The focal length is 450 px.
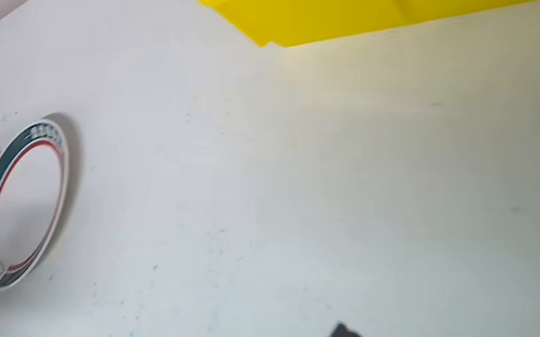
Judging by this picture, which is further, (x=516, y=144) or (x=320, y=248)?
(x=320, y=248)

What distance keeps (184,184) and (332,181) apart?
0.122 meters

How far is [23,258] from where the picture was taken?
43.8 cm

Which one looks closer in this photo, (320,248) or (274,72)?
(320,248)

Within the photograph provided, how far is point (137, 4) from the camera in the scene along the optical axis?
47.5 cm

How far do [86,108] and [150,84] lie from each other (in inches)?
4.00

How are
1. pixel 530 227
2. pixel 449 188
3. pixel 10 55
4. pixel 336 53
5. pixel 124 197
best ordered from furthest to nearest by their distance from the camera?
pixel 10 55, pixel 124 197, pixel 336 53, pixel 449 188, pixel 530 227

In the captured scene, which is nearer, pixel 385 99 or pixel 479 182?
pixel 479 182

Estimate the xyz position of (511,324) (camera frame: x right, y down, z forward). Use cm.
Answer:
(10.1, 6.1, 24.6)

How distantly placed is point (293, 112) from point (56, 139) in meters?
0.286

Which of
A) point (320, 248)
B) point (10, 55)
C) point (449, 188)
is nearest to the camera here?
point (449, 188)

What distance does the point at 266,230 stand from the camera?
0.316 metres

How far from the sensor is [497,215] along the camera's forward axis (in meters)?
0.259

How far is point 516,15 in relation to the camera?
278mm

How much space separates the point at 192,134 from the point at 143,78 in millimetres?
102

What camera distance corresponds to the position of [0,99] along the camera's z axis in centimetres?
59.5

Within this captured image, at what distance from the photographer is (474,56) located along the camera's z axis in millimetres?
283

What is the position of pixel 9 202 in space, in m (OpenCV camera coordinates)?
(-0.310, 0.042, 0.488)

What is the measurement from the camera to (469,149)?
10.71 inches

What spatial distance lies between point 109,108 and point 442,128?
30.9 cm

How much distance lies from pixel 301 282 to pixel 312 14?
157 millimetres

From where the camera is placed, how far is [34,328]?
0.405 meters

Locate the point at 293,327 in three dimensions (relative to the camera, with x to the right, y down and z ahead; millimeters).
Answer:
(9, 85, 291)
